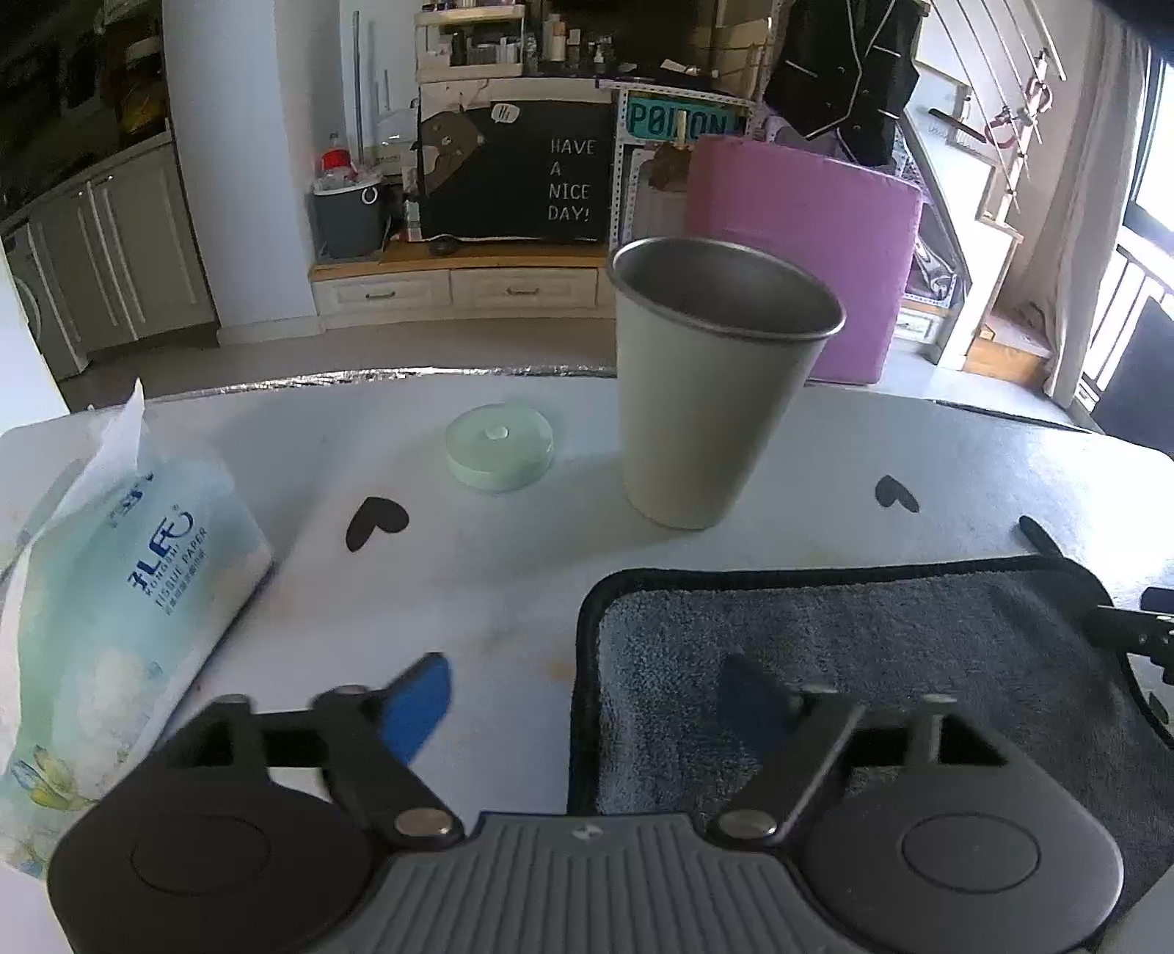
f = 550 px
Prompt: Checking: how far is the pale green lid at <499, 448> from the grey towel at <988, 634> (centimetres)?
Response: 24.2 cm

Prompt: What's the pale green lid's width (centimetres)?
Response: 5.0 cm

Prompt: Which is nearer in depth, the metal-lined cup or the pale green lid?
Response: the metal-lined cup

